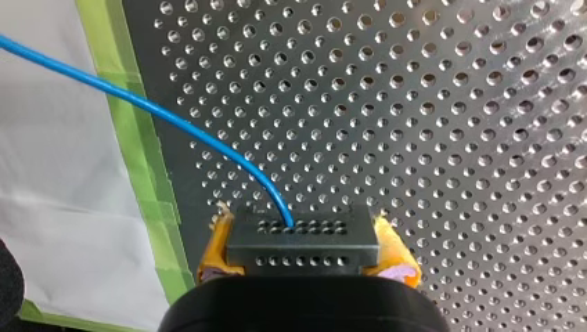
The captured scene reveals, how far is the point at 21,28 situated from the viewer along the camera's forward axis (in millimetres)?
346

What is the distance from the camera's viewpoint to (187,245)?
431mm

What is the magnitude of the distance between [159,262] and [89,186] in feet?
0.356

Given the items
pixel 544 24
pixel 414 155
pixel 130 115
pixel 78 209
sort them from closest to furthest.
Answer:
pixel 544 24
pixel 414 155
pixel 130 115
pixel 78 209

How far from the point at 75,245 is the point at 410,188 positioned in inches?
15.52

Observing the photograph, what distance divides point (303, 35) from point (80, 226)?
13.54 inches

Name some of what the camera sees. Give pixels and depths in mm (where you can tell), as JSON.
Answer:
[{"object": "blue cable", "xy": [172, 115]}, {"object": "black connector", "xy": [302, 234], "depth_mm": 117}]

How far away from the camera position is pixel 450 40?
262 millimetres

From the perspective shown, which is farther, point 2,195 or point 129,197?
point 2,195

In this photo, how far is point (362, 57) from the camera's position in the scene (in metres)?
0.283

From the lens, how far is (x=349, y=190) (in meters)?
0.341

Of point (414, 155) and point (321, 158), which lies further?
point (321, 158)

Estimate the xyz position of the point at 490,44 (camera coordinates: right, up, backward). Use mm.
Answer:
(120, 82, -258)

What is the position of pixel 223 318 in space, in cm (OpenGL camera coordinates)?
(-1.3, -2.6, -7.6)

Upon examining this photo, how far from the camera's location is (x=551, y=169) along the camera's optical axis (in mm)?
288

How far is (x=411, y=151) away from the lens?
309 millimetres

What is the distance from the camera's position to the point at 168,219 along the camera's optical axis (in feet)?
1.368

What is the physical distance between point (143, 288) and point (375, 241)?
0.445m
